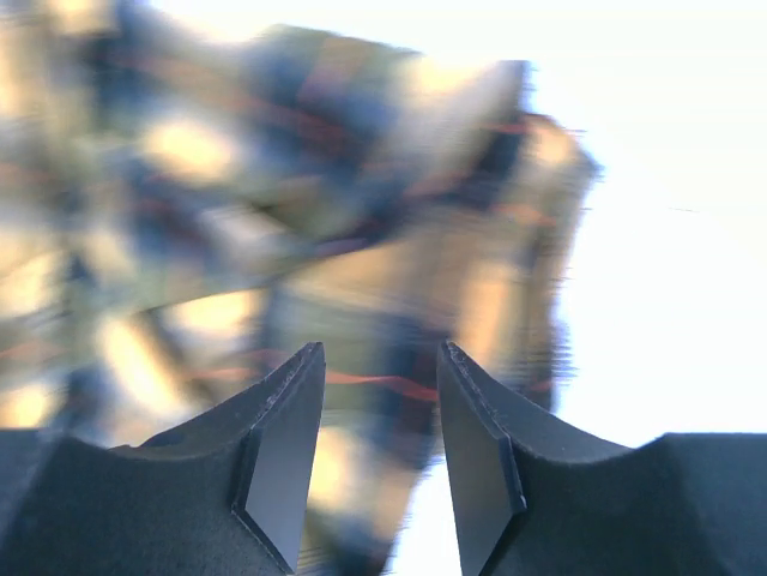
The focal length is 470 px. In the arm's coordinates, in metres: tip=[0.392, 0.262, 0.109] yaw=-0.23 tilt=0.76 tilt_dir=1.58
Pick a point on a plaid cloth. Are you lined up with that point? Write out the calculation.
Plaid cloth: at (281, 189)
Where the gripper would land if lowered vertically: (419, 309)
Offset right in the image: about -0.072 m
Offset up in the image: about 0.059 m
Image right, in the arm's axes = (cos(yaw), sin(yaw)) = (cos(-0.23), sin(-0.23)) = (0.974, -0.228)
Image up, in the arm's axes = (-sin(yaw), cos(yaw)) = (0.228, 0.974)
Move = offset right * image right + offset up * image up = -0.072 * (0.974, -0.228) + 0.059 * (0.228, 0.974) = (-0.057, 0.074) m
Goal = tip + move = (0.392, 0.262) + (-0.057, 0.074) = (0.335, 0.336) m
Distance to move = sqrt((-0.057)^2 + 0.074^2) = 0.093 m
Lined up (within 0.02 m)? 0.093 >= 0.02, so no
